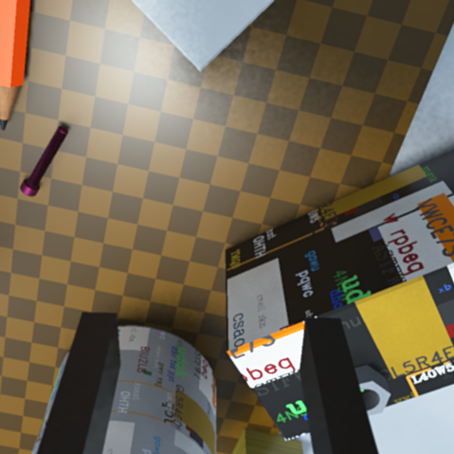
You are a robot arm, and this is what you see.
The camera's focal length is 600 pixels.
Q1. Is the fingertip distance to the nut shorter than 50 millimetres?
A1. no

Q2. Say how far the tool tip is from the bolt.
A2. about 116 millimetres

Q3. Operator question: is the box @ (411, 281) to the gripper's left in this view?
A3. no

Q4. How far to the side of the end effector does pixel (375, 382) lie?
A4. right by 46 millimetres

Q5. wrist cam: pixel (375, 382) above or below the jaws' center line, how far
A5. down by 49 millimetres

